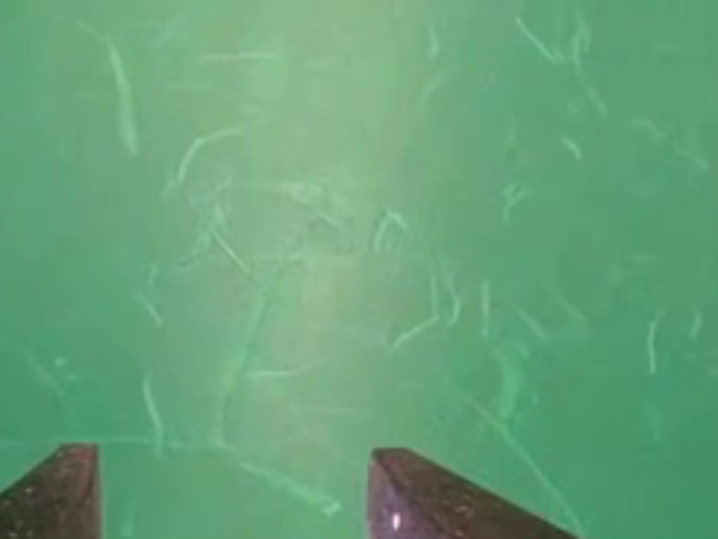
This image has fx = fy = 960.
Q1. i need the depth for the point at column 436, row 83
A1. 0.310m

Q2. Let me know the depth of the point at column 19, row 351.
A2. 0.269m

Q3. Not the pixel distance, the real one: how far is the point at column 436, row 83 from the point at column 157, row 10?
A3. 0.089m

Q4. Could you estimate how far the point at column 75, row 322 is from the camera?
A4. 0.274m

Q5. So how far away from us is the point at column 310, row 54 in this picture?
A5. 0.301m

Q6. How far from the camera would you say the point at column 157, row 10 is?
A6. 0.291m

